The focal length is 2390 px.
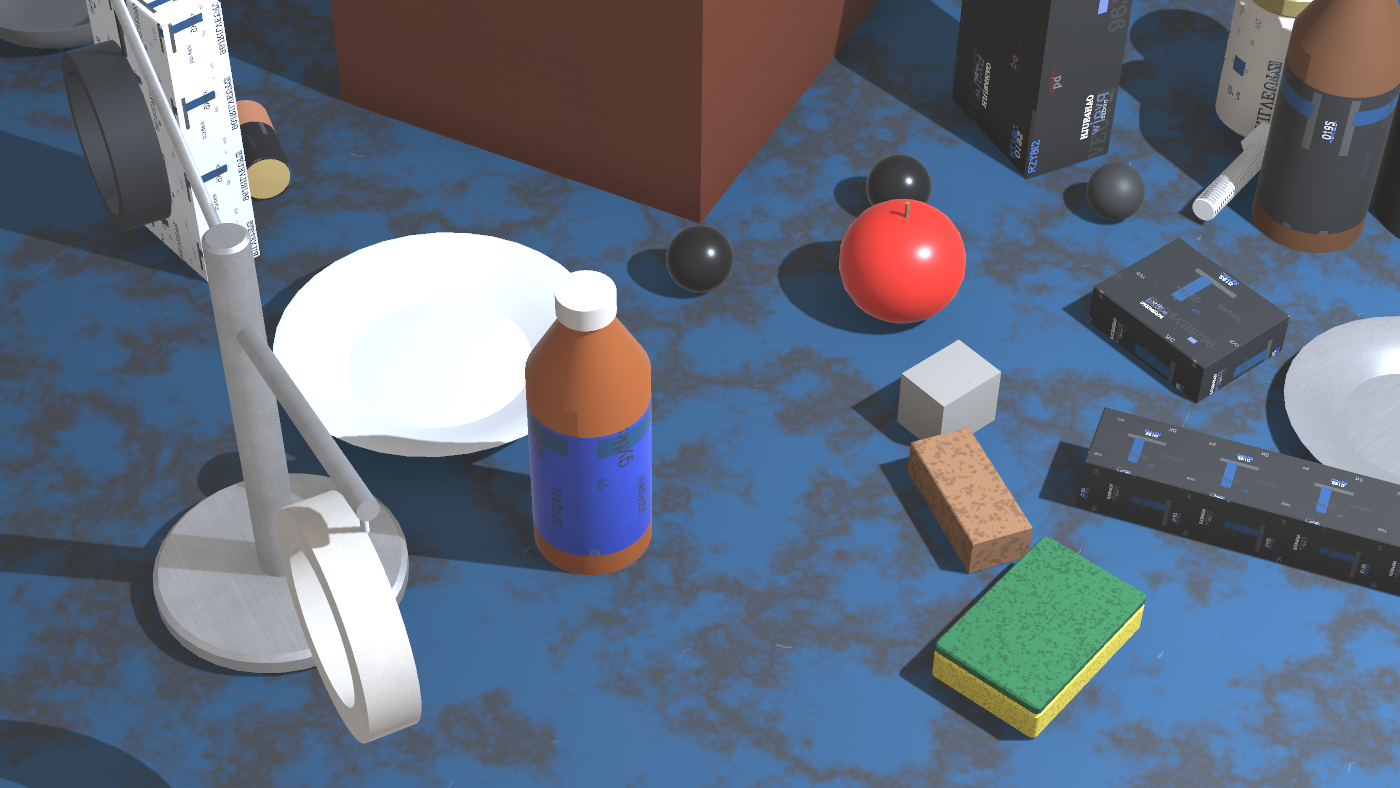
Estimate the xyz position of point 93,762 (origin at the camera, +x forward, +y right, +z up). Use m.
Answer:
(1.167, -0.296, -0.180)

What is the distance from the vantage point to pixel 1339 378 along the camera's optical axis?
1.357 m

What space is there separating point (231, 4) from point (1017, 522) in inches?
27.20

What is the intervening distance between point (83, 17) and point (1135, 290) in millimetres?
726

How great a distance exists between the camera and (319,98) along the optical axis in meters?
1.546

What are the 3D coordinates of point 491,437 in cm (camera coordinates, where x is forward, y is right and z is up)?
(130.4, -11.4, -2.4)

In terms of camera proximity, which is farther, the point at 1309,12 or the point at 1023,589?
the point at 1309,12

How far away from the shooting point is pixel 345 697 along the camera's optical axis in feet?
3.479

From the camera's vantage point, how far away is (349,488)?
1.000 meters

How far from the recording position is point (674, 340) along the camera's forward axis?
1386mm

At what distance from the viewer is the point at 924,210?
1369 mm

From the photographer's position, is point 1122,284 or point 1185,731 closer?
point 1185,731

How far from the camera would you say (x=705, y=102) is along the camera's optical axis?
55.16 inches

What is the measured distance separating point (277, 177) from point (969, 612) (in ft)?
1.737

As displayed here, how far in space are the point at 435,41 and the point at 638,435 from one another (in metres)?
0.381

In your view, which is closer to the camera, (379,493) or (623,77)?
(379,493)

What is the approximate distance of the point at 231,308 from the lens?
3.621 ft
